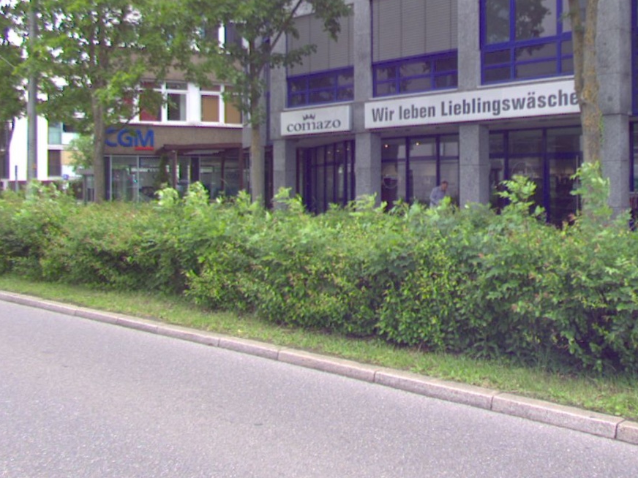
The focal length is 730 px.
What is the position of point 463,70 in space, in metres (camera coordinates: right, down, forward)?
(3.63, -4.12, 17.81)

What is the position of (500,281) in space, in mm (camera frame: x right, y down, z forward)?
(1453, 333, 5733)

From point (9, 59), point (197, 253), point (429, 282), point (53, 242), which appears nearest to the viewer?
point (429, 282)

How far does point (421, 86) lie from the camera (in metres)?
19.0

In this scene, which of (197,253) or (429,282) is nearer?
(429,282)

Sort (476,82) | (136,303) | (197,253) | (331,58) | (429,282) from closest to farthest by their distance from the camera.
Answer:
(429,282), (197,253), (136,303), (476,82), (331,58)

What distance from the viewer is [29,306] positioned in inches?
429

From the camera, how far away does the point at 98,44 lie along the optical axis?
22.6 m

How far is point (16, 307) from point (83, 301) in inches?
51.6

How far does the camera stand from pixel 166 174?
28810mm

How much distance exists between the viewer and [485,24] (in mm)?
17519

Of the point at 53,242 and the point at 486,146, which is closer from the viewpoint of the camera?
the point at 53,242

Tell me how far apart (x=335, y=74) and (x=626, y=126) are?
9284mm

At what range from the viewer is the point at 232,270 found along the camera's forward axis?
8876mm

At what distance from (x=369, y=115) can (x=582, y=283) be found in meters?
15.2

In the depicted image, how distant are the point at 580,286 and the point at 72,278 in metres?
7.93

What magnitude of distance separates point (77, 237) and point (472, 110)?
10050 mm

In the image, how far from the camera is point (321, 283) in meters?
7.57

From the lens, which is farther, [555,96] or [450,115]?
[450,115]

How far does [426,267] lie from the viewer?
251 inches

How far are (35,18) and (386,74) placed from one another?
12.3 meters

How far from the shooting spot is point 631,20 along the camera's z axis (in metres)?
15.0

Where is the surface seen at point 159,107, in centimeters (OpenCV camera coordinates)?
(-565, -465, 2698)
